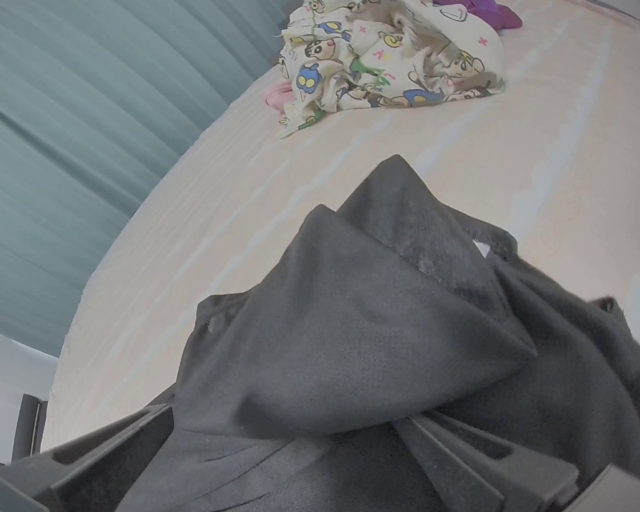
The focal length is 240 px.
- Which one's further back, pixel 366,94 or pixel 417,402?
- pixel 366,94
- Which one's further back, pixel 185,88 or pixel 134,385?
- pixel 185,88
- Which one's further back, pixel 358,501 or pixel 250,133?
- pixel 250,133
- Pixel 65,360 — depth (inches)?
- approx. 19.7 inches
- Distance between pixel 366,94 and pixel 65,360 please
Answer in inches.
- approx. 45.9 inches
